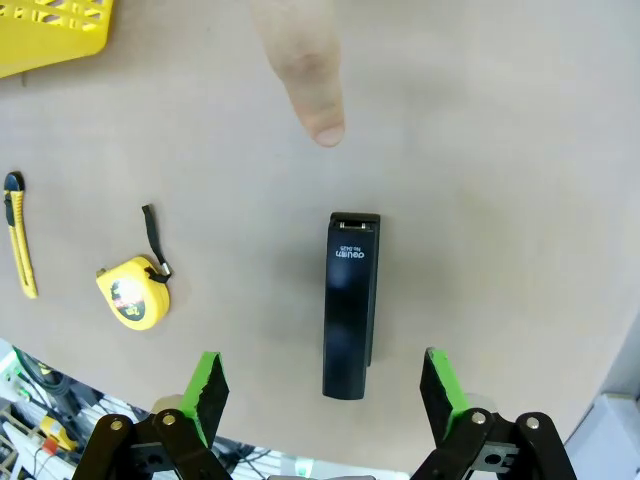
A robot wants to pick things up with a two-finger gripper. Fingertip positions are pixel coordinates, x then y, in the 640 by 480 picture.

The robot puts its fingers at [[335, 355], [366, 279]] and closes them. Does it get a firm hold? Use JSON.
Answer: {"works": false, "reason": "too_narrow"}

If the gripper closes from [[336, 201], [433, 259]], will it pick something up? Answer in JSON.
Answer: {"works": false, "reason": "slips"}

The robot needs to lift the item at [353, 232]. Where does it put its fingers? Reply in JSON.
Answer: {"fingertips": [[314, 297], [387, 303]]}

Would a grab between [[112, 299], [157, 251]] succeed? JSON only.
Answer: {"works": true}

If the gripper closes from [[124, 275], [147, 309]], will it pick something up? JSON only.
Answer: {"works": false, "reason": "too_narrow"}

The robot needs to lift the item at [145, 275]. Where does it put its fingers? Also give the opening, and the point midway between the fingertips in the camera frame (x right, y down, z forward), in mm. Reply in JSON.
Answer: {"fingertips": [[114, 244], [179, 325]], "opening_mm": 89, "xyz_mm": [-147, 31, 281]}

